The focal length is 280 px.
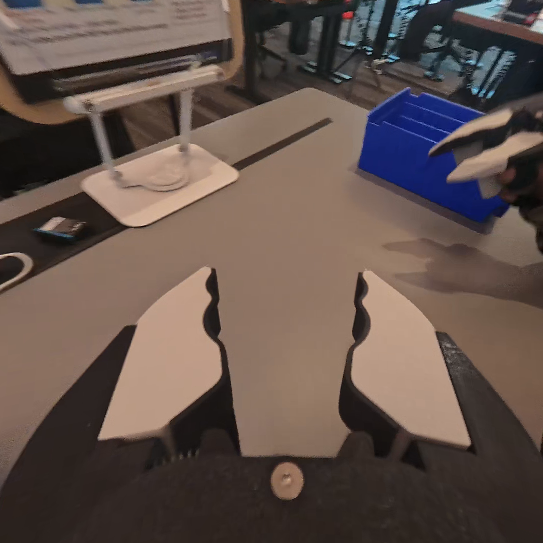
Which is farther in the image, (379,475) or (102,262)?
(102,262)

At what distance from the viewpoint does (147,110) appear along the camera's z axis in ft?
7.72

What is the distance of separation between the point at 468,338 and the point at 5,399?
52.1cm

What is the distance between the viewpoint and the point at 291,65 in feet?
10.69

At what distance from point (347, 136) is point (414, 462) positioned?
0.74 metres

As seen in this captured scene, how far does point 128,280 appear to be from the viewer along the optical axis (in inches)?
14.77

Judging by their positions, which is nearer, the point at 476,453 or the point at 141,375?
the point at 476,453

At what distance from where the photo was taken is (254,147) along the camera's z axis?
617 millimetres

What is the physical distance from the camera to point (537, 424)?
0.27 metres

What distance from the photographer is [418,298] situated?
38.0 cm

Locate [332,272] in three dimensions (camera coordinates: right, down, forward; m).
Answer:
(0.092, 0.002, 0.403)

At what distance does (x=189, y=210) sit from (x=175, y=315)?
407 millimetres

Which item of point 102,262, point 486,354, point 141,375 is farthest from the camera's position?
point 102,262

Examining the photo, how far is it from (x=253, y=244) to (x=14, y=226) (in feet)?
1.11

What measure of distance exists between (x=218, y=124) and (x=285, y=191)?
0.925 ft

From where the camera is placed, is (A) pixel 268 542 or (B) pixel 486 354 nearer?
(A) pixel 268 542

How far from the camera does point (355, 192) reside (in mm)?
536

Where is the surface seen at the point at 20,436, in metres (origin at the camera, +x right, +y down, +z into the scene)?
(-0.227, 0.151, 0.256)

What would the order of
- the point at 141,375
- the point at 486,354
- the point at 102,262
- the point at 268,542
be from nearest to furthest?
1. the point at 268,542
2. the point at 141,375
3. the point at 486,354
4. the point at 102,262

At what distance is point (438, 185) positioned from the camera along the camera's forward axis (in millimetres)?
504

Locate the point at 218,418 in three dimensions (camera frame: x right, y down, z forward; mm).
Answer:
(-14, 39, 72)

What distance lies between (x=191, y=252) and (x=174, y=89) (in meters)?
0.21

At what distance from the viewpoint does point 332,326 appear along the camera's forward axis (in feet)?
1.13
